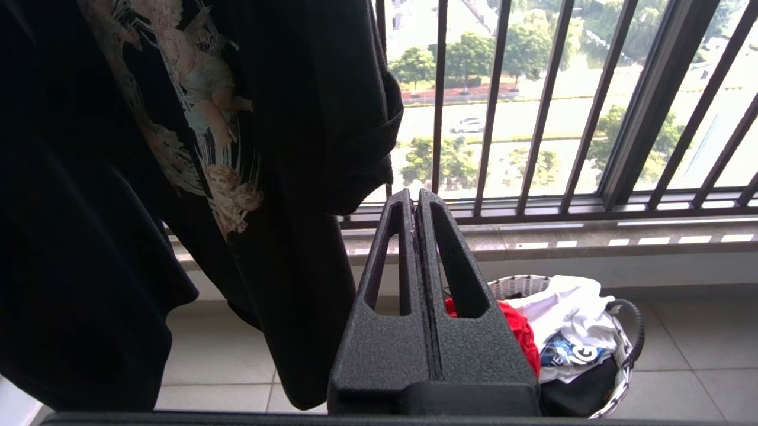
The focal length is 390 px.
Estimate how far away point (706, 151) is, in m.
1.045
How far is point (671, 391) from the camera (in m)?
1.040
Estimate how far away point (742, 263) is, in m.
1.122
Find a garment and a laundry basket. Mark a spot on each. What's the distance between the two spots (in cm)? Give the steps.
Garment: at (569, 320), depth ~ 83.5 cm
Laundry basket: at (519, 286), depth ~ 94.7 cm
Difference across the image ~ 8.9 cm
Depth difference = 94.7 - 83.5 = 11.2 cm
Total distance = sqrt(difference across the image**2 + depth difference**2) = sqrt(8.9**2 + 11.2**2) = 14.3 cm
